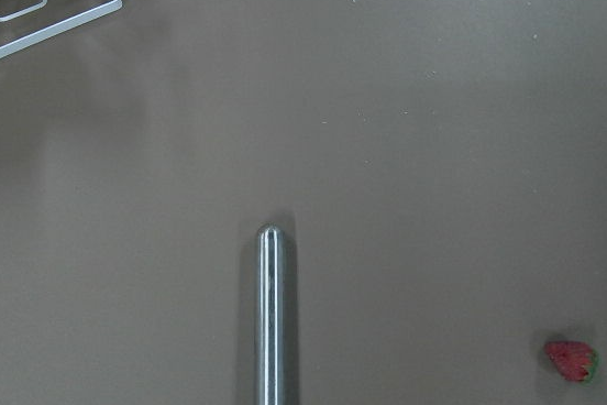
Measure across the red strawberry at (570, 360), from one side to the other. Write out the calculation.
Real size ~ 3.0 cm
Edge pixels: (570, 341), (570, 381)
Size in the image = 381 - 341 = 40 px
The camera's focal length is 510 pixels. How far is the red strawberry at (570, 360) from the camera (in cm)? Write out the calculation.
Depth = focal length * real size / size in the image = 510 * 3.0 / 40 = 38.2 cm
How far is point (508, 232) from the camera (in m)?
0.44
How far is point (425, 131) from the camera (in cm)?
45.4
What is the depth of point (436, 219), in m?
0.44
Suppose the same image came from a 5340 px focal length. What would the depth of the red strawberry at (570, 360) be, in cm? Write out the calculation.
Depth = focal length * real size / size in the image = 5340 * 3.0 / 40 = 400.5 cm
